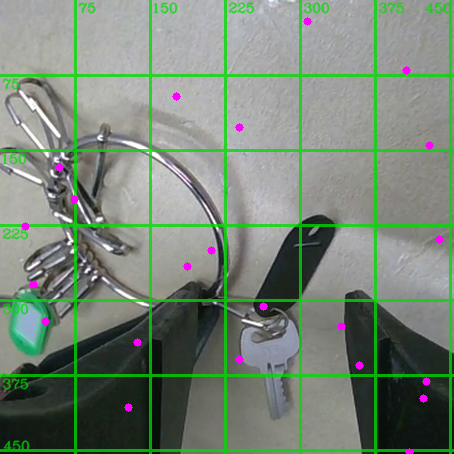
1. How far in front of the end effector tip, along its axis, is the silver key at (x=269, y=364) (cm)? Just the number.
1.3
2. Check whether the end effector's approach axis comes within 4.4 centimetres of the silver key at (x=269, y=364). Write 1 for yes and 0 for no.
0
